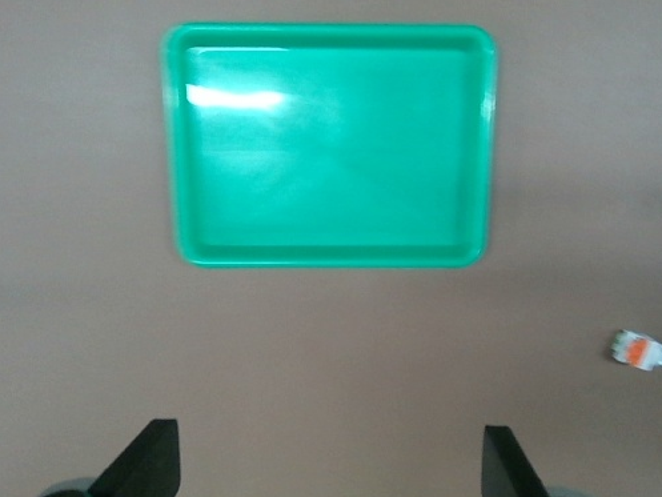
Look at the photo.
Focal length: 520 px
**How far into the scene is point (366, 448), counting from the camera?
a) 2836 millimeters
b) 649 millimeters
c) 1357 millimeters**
b) 649 millimeters

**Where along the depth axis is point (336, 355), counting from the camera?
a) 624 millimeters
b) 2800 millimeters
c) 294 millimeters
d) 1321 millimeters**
a) 624 millimeters

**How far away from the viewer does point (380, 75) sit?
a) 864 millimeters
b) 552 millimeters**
b) 552 millimeters

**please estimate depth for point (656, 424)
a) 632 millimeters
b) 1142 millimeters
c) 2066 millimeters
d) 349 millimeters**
a) 632 millimeters

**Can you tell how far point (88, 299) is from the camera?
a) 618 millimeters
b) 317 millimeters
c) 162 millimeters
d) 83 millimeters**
a) 618 millimeters

